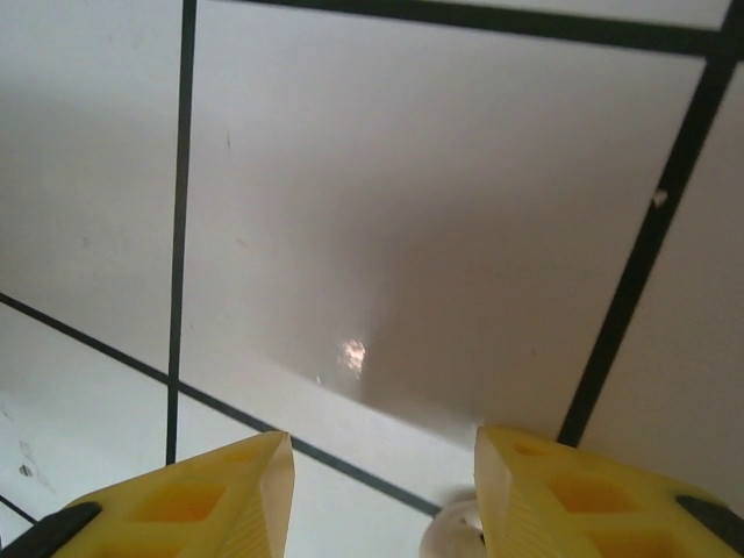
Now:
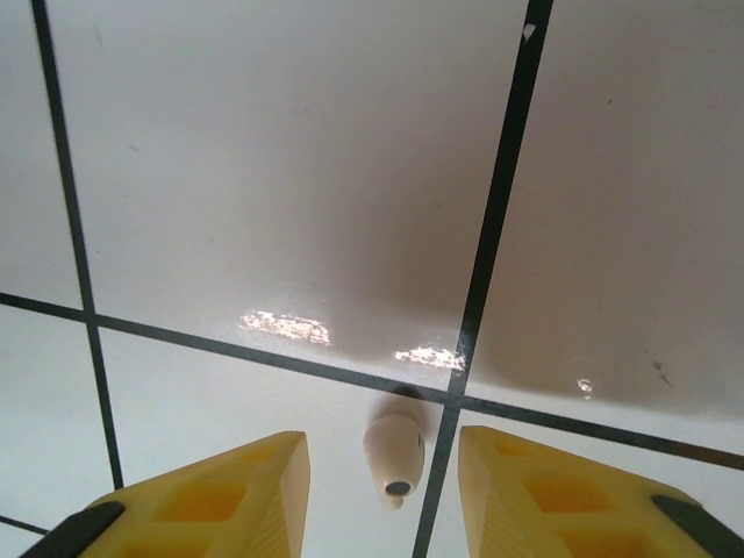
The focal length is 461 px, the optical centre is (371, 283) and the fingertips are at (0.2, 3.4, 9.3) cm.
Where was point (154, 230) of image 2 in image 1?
[243, 317]
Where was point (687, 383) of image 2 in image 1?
out of view
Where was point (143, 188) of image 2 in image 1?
[241, 279]
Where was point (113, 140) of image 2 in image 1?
[223, 231]
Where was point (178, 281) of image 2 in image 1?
[255, 367]
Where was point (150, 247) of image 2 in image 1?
[237, 331]
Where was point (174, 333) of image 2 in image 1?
[239, 411]
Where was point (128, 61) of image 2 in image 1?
[250, 165]
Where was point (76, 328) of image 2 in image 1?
[159, 389]
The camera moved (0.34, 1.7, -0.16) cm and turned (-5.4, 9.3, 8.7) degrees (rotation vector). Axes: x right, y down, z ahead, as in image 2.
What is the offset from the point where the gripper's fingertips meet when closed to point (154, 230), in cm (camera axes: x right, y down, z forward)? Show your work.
In image 1: (243, 317)
Lens distortion: small
Without the rotation = (243, 317) rotated by (5.4, -9.3, -8.7) degrees = (163, 300)
Shift in y = 300 - 230 = 70 px
Pixels from centre = 300 - 283 = 17 px
Depth = (focal length · move down - pixels from centre · move ahead) / shift = (461 · 1.7 - 17 · (-0.16)) / 70 = (783.7 - (-2.72)) / 70 = 786.42 / 70 = 11.2 cm
Right of the camera = (x - centre x) · depth / focal length = (154 - 371) · 11.2 / 461 = -5.3 cm
Down from the camera = (y - centre y) · depth / focal length = (230 - 283) · 11.2 / 461 = -1.3 cm
Offset = (right, down, depth) - fingertips = (-5.3, -1.3, 11.2) - (0.2, 3.4, 9.3) = (-5.5, -4.7, 1.9) cm
Between the fingers? no
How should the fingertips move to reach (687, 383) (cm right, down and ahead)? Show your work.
In image 1: out of view, so can't triangulate
Estimated depth ≈ 9.6 cm
Right of the camera = (x - centre x) · depth / focal length = (687 - 371) · 9.6 / 461 = 6.6 cm
Down from the camera = (y - centre y) · depth / focal length = (383 - 283) · 9.6 / 461 = 2.1 cm
Offset = (right, down, depth) - fingertips = (6.6, 2.1, 9.6) - (0.2, 3.4, 9.3) = (6.4, -1.3, 0.3) cm
Between the fingers? no
